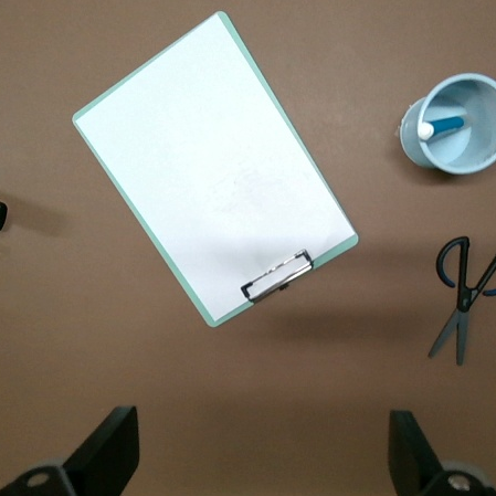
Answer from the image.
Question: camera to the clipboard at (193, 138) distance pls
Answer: I'd estimate 506 millimeters.

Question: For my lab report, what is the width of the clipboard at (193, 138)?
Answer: Close to 220 millimeters.

